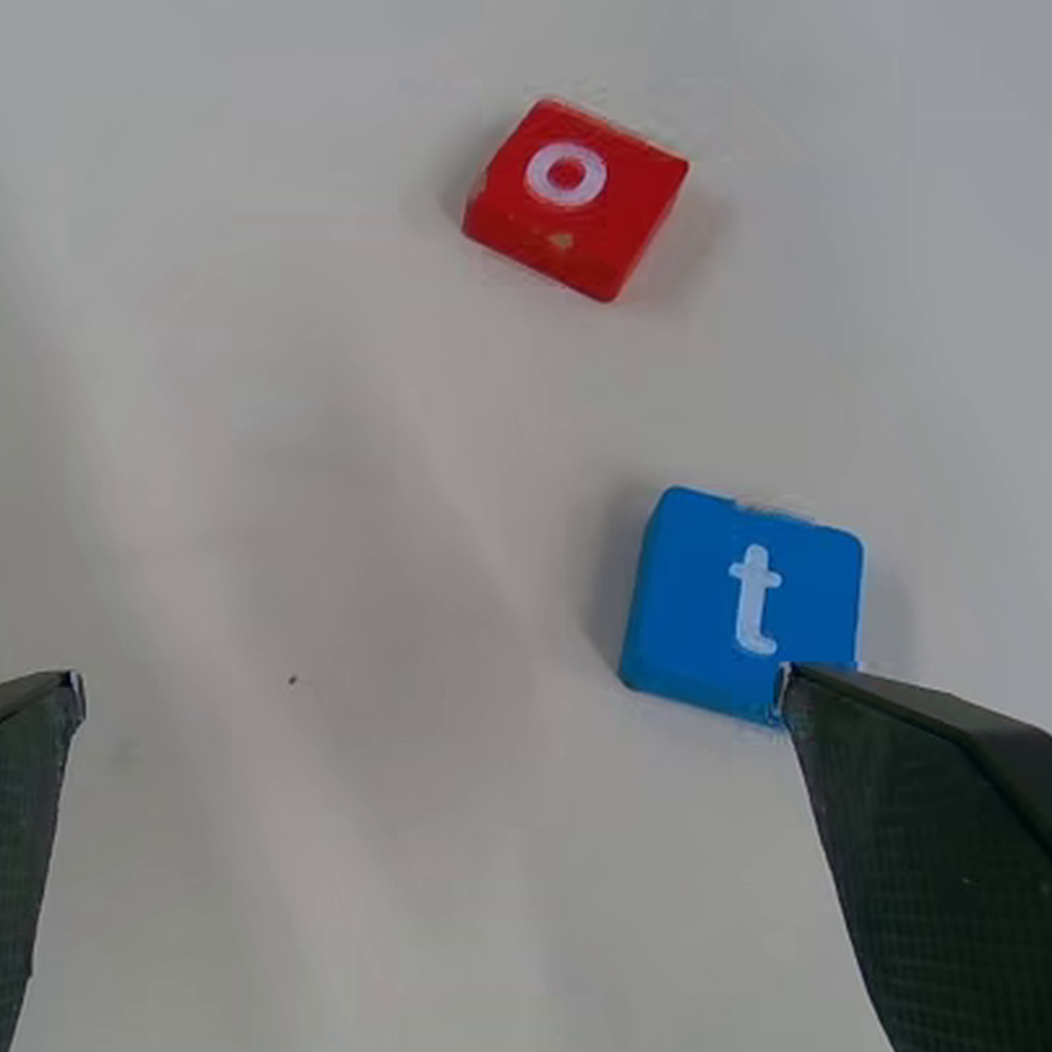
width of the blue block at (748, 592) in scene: 0.032 meters
